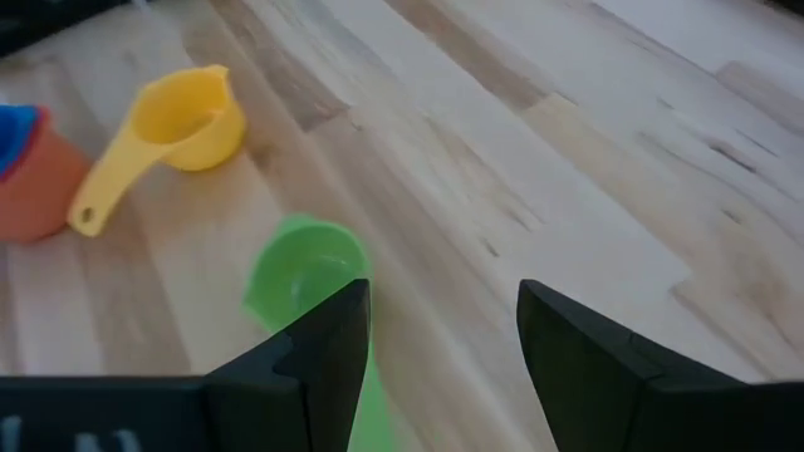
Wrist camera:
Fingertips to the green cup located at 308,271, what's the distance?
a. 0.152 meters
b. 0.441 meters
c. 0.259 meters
a
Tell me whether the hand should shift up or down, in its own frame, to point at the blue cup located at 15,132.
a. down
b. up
b
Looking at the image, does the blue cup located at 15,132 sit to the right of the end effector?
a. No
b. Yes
a
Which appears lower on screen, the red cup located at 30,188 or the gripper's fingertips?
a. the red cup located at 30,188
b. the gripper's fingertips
b
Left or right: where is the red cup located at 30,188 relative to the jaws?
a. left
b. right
a
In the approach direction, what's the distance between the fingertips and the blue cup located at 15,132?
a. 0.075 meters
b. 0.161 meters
b
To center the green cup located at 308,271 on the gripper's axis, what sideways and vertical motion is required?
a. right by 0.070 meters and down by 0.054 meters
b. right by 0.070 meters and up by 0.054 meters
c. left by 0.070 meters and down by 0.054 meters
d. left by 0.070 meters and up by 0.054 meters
c
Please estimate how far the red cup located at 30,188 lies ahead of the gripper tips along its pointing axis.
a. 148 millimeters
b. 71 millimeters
a
